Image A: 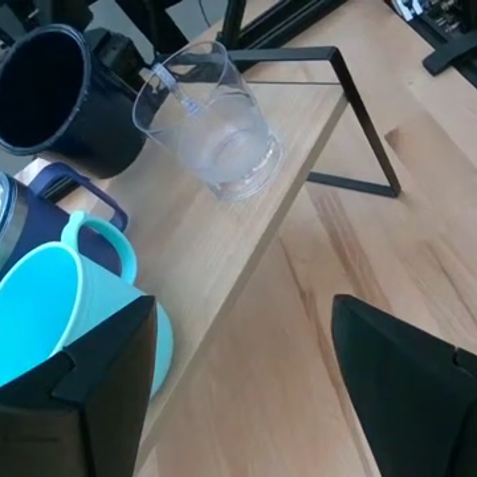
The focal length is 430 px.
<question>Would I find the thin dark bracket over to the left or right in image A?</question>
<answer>Right</answer>
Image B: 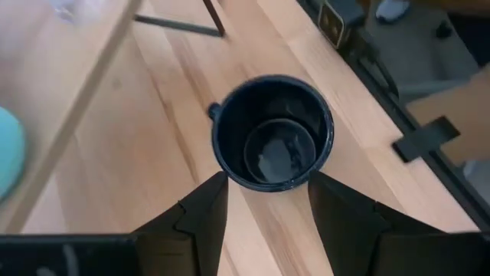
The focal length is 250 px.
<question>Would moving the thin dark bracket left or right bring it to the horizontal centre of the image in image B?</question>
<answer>Right</answer>
